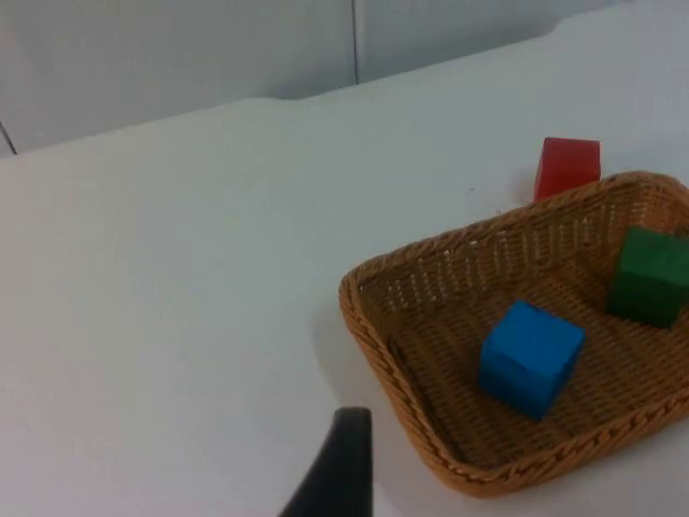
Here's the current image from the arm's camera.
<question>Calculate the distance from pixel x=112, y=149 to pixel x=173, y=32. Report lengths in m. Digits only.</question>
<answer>0.140</answer>
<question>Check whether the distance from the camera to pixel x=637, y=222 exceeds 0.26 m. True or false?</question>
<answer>True</answer>
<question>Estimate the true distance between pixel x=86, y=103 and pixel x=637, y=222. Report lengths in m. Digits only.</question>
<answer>0.559</answer>
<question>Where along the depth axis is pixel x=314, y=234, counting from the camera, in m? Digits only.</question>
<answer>0.607</answer>
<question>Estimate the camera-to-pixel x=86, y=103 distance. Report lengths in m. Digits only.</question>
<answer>0.710</answer>
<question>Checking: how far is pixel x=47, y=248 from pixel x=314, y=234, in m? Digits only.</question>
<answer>0.245</answer>
